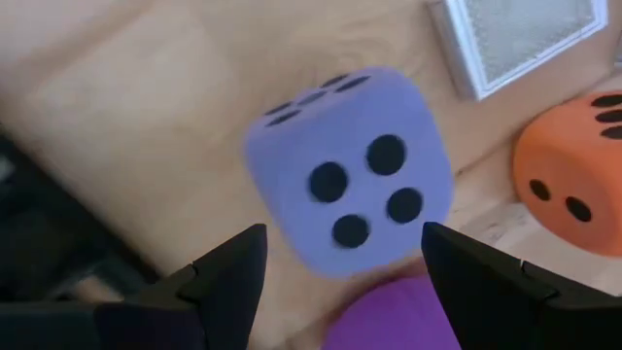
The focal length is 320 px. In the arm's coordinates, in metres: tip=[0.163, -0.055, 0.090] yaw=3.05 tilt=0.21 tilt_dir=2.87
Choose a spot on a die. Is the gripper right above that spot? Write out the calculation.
Die: at (351, 170)
Where the gripper would land: (330, 210)
Gap right in the image ≈ 0.008 m
Gap up in the image ≈ 0.017 m
Image right, in the arm's axes = (cos(yaw), sin(yaw)) = (cos(3.05), sin(3.05)) = (-0.996, 0.091)
Image up, in the arm's axes = (-sin(yaw), cos(yaw)) = (-0.091, -0.996)
Move = gap right · image right + gap up · image up = 0.008 · (-0.996, 0.091) + 0.017 · (-0.091, -0.996) = (-0.010, -0.016) m
Target = tip + move = (0.163, -0.055) + (-0.010, -0.016) = (0.153, -0.071) m
Distance to move = √((-0.010)² + (-0.016)²) = 0.019 m
Lined up (within 0.02 m)? 0.019 < 0.02, so yes
